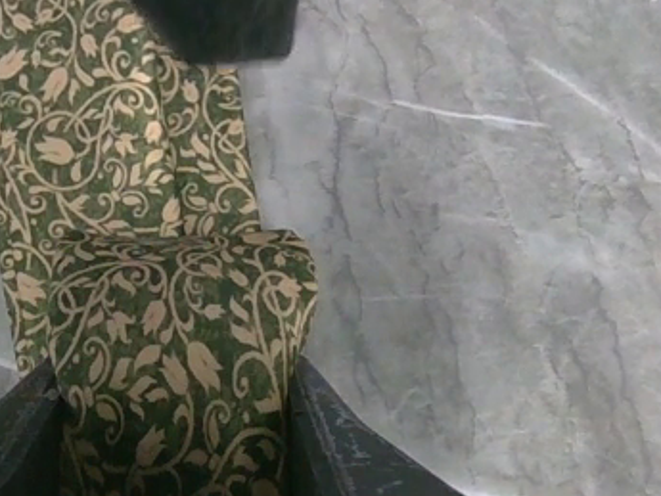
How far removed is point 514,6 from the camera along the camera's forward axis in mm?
189

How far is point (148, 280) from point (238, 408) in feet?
0.080

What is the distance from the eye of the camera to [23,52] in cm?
17.1

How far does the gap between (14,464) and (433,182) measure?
112 mm

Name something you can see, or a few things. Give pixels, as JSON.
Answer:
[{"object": "ties", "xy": [125, 173]}]

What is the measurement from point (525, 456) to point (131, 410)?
8.2 centimetres

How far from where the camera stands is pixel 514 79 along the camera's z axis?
184mm

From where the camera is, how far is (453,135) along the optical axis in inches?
7.07

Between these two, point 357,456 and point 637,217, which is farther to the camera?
point 637,217

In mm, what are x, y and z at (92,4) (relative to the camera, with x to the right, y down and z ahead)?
(-51, -52, 173)

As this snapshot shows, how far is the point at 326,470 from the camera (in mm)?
92

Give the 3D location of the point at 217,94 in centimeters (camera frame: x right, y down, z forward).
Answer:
(-2.4, -3.2, 17.5)

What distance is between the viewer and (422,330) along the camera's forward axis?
16.7 centimetres

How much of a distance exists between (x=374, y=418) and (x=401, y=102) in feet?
0.221

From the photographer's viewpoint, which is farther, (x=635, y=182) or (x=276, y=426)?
(x=635, y=182)

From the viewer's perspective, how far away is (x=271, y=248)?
0.435ft

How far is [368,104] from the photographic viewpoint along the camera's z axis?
181 mm
